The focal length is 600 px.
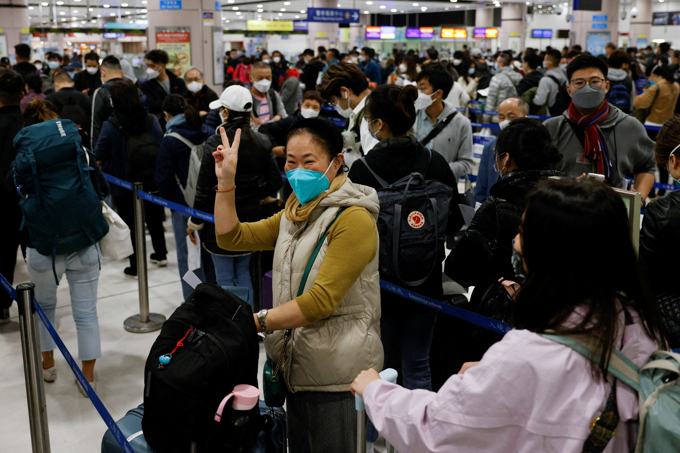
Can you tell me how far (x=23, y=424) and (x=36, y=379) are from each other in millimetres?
1264

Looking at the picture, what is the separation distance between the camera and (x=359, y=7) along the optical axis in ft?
120

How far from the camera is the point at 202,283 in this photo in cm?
197

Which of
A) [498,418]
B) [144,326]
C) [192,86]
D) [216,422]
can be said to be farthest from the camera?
[192,86]

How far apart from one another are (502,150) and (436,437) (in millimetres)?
1524

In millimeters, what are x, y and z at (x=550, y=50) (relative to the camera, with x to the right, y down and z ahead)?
(2948, -2468, 8383)

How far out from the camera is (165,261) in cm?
592

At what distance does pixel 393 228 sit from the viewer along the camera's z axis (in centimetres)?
259

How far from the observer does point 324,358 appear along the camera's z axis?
2025 millimetres

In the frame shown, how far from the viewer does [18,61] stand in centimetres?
878

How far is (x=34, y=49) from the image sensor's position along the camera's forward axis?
21.8 m

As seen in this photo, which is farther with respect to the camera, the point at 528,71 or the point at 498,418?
the point at 528,71

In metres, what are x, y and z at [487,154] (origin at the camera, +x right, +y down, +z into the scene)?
(1.03, -0.50, 4.16)

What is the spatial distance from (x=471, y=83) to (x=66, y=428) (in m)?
9.87

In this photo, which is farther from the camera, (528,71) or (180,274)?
(528,71)

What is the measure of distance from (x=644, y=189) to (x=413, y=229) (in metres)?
1.72

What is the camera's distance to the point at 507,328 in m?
2.36

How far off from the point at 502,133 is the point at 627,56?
691 cm

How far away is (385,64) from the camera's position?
18188 millimetres

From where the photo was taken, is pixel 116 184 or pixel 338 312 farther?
pixel 116 184

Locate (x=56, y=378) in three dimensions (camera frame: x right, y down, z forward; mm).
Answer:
(-1855, 996, 3910)

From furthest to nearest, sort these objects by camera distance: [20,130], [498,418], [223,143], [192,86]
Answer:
[192,86]
[20,130]
[223,143]
[498,418]

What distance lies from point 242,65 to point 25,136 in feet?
29.5
